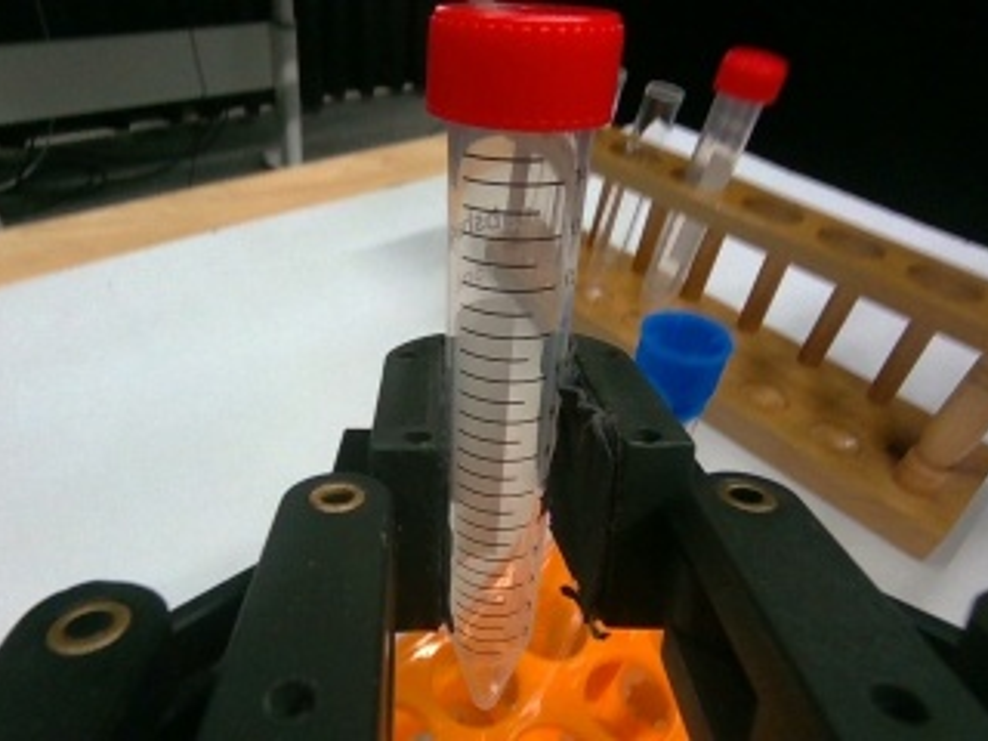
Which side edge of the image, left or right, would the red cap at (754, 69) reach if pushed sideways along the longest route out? Left
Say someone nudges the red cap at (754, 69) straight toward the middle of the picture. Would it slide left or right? Left
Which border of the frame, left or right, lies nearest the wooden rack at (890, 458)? Right
